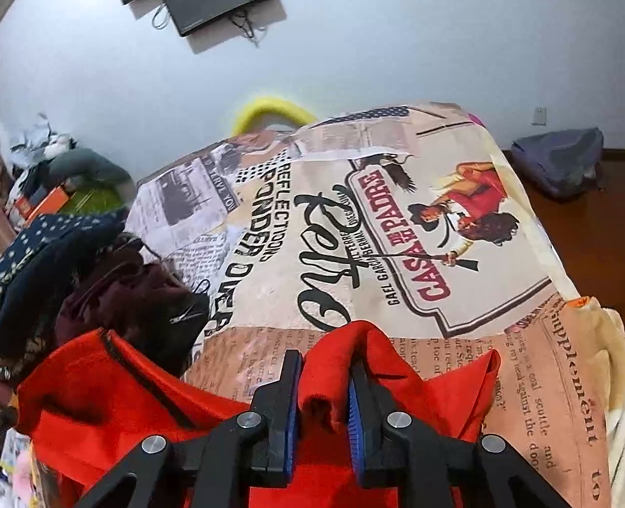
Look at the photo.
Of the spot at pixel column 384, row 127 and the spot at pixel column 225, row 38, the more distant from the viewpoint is the spot at pixel column 225, row 38.
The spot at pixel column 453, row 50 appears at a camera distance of 36.5in.
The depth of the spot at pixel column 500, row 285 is 11.8in.
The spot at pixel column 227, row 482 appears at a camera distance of 1.9in.
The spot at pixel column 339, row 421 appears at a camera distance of 3.4in.
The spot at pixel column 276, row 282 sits 13.7in from the camera.
